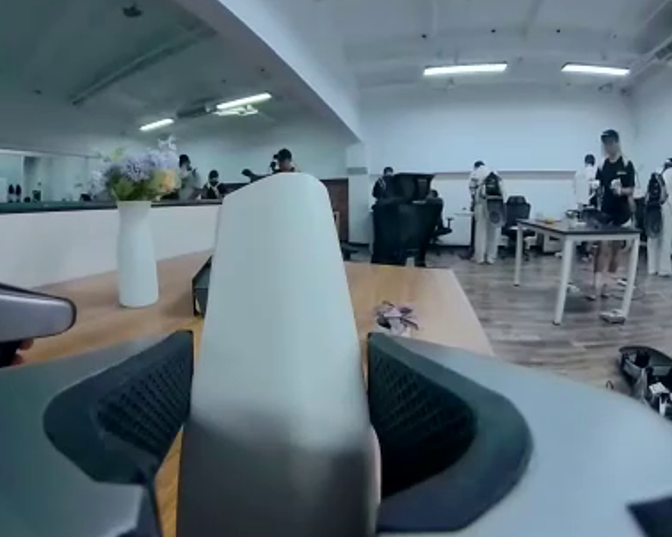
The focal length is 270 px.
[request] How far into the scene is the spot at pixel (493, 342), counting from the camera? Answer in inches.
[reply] Approximately 74.0 inches.
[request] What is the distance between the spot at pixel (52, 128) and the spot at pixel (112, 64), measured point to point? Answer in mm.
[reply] Approximately 2244 millimetres.
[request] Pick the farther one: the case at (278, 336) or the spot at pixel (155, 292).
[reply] The spot at pixel (155, 292).
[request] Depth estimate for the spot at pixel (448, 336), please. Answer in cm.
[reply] Approximately 50.1 centimetres.
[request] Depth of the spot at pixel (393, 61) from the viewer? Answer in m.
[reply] Approximately 3.483 metres.
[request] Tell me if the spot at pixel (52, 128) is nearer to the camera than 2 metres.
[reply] No.
